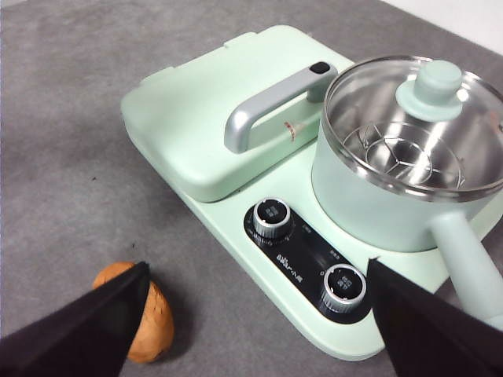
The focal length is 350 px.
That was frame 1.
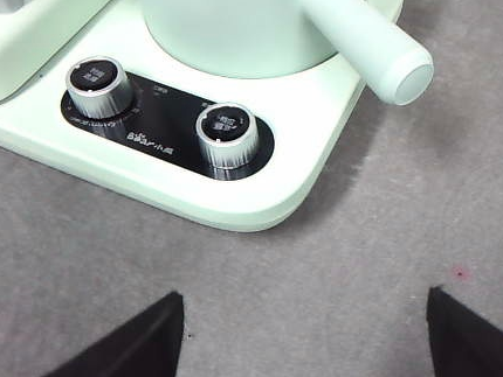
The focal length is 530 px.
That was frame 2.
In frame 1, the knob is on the right.
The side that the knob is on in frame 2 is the left.
